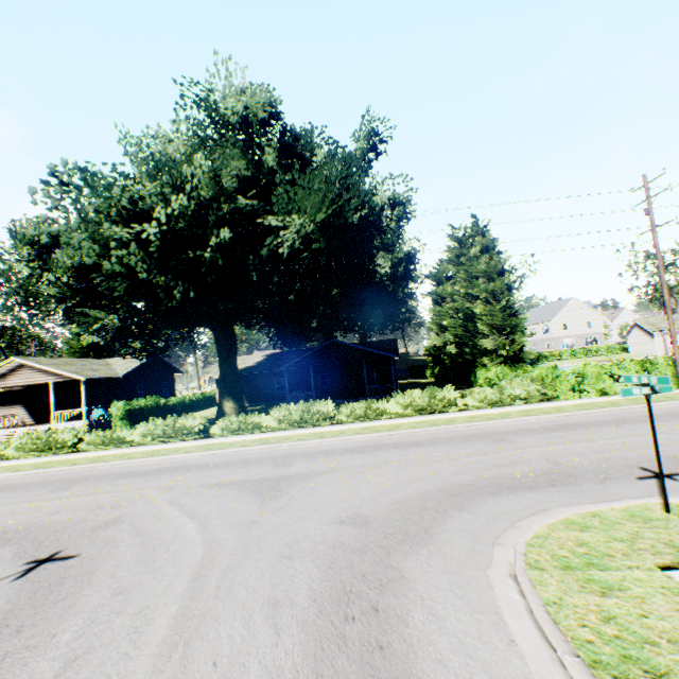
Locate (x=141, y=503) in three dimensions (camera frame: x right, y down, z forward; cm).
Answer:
(-571, 473, 980)

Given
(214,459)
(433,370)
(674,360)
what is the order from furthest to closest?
(433,370)
(674,360)
(214,459)

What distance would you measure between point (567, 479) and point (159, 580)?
9072 millimetres

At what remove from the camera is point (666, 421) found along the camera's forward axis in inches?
495

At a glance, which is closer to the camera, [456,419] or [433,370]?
[456,419]

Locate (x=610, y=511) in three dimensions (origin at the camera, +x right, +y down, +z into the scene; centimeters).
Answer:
(508, 323, 636)

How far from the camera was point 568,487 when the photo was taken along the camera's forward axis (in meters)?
7.87

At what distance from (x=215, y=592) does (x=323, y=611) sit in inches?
73.1

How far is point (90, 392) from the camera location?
106 ft

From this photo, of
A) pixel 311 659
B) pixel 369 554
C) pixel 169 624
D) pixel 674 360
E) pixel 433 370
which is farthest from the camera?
pixel 433 370

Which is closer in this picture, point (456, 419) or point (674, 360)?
point (456, 419)

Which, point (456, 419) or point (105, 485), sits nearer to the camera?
point (105, 485)

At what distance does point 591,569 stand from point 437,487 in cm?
397

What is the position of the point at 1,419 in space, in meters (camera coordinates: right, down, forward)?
(-30.34, 7.19, 30.48)

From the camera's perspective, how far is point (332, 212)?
60.5 feet

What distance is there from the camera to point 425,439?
13773mm

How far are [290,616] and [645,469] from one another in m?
9.03

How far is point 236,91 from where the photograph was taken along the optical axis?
21.5 m

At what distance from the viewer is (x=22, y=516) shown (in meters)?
9.84

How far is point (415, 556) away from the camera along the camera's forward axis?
5.74m

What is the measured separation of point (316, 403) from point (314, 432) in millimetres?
2131

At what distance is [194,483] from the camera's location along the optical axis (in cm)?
1121

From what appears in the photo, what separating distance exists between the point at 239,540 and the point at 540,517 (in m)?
6.01
